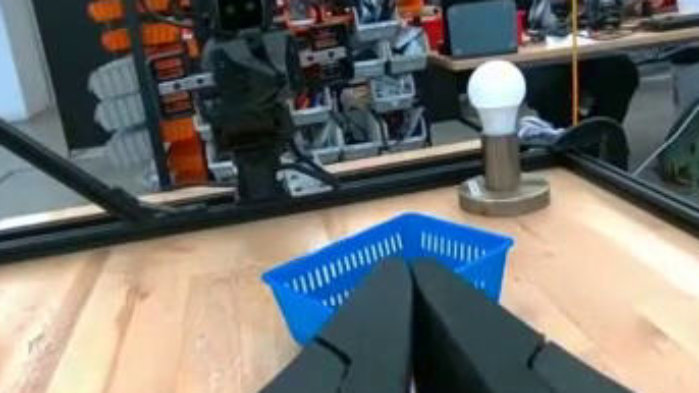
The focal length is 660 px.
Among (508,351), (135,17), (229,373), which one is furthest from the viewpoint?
(135,17)

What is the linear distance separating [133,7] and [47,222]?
1768mm

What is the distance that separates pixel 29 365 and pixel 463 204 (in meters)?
0.433

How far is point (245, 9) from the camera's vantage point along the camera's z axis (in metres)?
0.586

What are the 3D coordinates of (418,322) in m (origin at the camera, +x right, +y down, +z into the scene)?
(0.009, 0.016, 0.086)

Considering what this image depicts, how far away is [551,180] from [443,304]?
2.307 feet

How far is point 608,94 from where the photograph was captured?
250.5cm

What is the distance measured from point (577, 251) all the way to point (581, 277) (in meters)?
0.050

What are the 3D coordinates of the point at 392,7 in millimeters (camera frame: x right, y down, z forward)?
(145, -643, 2220)

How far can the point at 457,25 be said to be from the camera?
219.1 centimetres

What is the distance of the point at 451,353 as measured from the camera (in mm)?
76

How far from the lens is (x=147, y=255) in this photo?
2.273ft

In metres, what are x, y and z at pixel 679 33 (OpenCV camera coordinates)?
(1.139, -0.563, 2.262)

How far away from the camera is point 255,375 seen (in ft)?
1.493

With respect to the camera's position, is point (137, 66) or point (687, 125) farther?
point (687, 125)

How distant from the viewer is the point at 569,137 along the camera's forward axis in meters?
0.792

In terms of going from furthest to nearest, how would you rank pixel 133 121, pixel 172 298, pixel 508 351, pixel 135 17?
pixel 133 121 > pixel 135 17 > pixel 172 298 > pixel 508 351

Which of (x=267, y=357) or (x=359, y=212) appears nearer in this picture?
(x=267, y=357)

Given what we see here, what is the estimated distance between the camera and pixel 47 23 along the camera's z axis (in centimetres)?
374.1

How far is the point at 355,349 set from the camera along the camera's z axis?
72 millimetres

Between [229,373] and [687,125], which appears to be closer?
[229,373]

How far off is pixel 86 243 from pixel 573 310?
1.704 ft

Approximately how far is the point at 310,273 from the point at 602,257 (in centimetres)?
24.7
